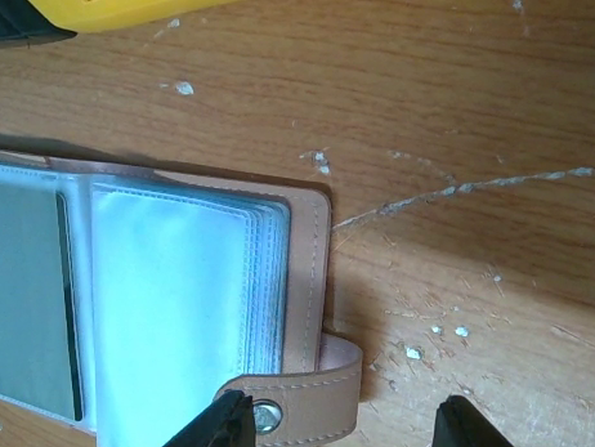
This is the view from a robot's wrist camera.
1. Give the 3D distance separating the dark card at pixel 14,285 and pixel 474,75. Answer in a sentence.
The segment joining the dark card at pixel 14,285 and pixel 474,75 has a length of 16.9 cm.
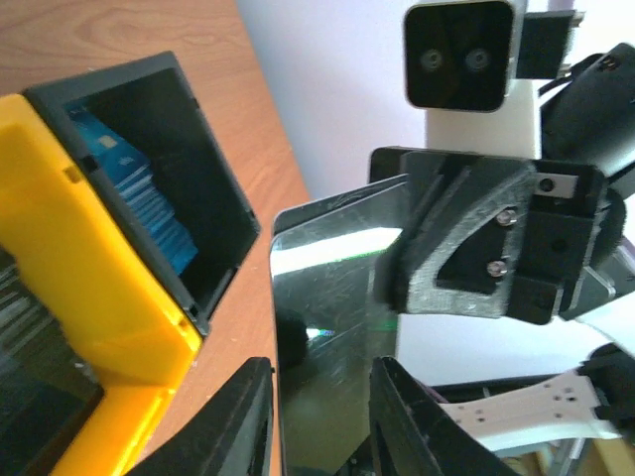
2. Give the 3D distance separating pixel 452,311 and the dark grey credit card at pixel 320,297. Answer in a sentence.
The segment joining pixel 452,311 and the dark grey credit card at pixel 320,297 has a length of 6.8 cm.
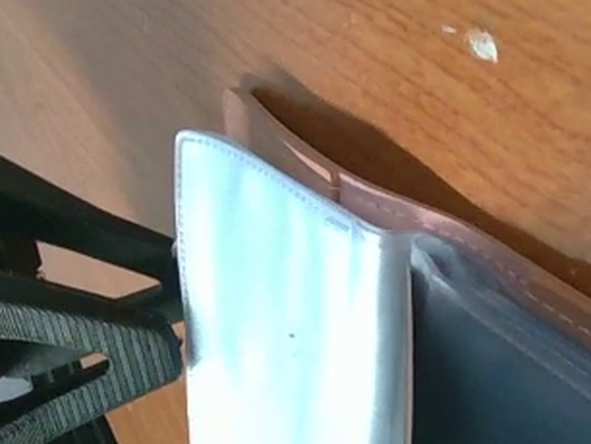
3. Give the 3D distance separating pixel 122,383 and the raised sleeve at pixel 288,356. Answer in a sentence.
The segment joining pixel 122,383 and the raised sleeve at pixel 288,356 has a length of 4.6 cm.
